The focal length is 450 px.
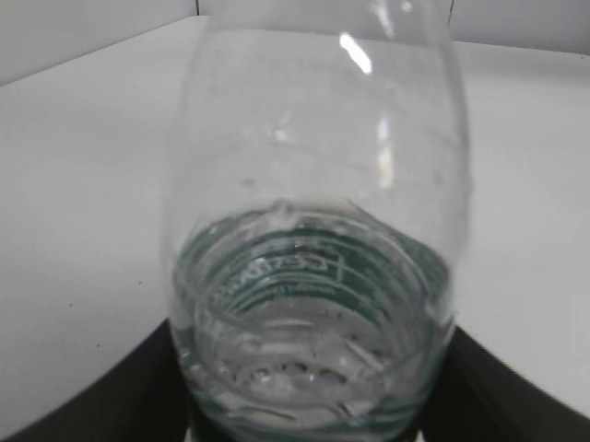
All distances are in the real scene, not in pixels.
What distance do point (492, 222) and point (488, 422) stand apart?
0.21 m

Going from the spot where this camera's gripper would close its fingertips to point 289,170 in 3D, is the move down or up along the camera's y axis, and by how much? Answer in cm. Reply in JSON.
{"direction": "up", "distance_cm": 6.0}

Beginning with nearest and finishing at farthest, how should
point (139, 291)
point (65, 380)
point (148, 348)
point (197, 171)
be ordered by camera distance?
1. point (148, 348)
2. point (65, 380)
3. point (139, 291)
4. point (197, 171)

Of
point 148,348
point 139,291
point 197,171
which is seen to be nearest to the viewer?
point 148,348

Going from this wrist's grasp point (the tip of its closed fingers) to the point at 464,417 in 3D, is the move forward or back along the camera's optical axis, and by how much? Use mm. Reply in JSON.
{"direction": "back", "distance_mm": 35}

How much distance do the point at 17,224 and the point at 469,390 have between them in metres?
0.24

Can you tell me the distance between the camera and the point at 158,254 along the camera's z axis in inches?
9.26

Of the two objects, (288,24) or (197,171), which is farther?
(288,24)

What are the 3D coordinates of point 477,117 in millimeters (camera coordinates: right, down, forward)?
(161, -79, 404)

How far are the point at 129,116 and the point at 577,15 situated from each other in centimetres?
56.3

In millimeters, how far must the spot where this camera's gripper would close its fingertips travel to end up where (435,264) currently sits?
140

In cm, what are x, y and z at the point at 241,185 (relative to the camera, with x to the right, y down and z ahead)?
(-3.6, -1.4, 29.9)

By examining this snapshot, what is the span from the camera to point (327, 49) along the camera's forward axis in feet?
1.72

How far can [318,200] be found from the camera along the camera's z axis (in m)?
0.29

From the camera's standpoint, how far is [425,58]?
1.738 ft

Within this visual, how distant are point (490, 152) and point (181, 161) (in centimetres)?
23.2

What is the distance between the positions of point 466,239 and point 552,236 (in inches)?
1.89

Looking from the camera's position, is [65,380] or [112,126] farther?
[112,126]

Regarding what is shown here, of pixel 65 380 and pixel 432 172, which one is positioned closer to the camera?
pixel 65 380

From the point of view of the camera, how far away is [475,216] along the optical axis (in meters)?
0.27

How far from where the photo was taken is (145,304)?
20.3 centimetres

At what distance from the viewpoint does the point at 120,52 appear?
54.8 centimetres

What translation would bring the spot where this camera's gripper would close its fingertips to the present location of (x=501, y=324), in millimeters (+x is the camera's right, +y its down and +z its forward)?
(88, 17, 81)

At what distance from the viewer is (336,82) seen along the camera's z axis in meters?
0.45

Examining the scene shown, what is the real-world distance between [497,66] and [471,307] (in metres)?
0.42

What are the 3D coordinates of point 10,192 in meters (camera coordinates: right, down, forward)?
(-0.169, -0.008, 0.272)

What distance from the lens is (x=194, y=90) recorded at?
430 millimetres
